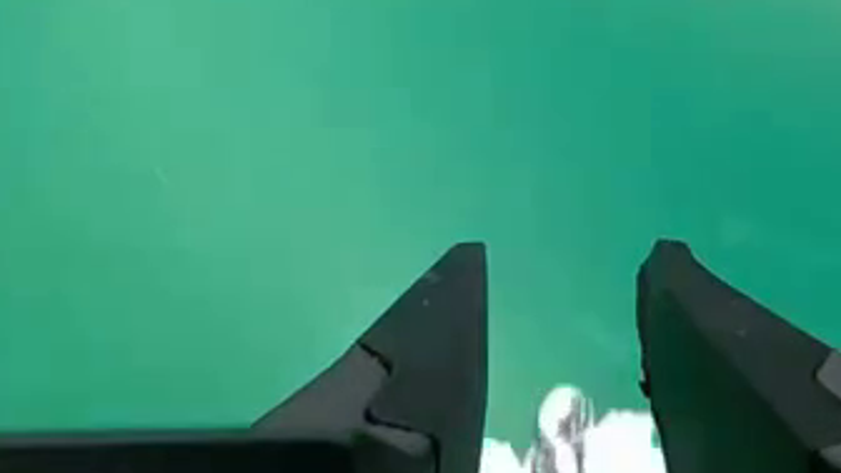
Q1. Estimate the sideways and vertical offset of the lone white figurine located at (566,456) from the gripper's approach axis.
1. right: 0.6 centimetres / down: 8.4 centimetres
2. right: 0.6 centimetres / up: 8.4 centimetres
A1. 1

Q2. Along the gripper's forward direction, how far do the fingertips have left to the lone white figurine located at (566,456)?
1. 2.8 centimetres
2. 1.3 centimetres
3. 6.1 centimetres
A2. 3

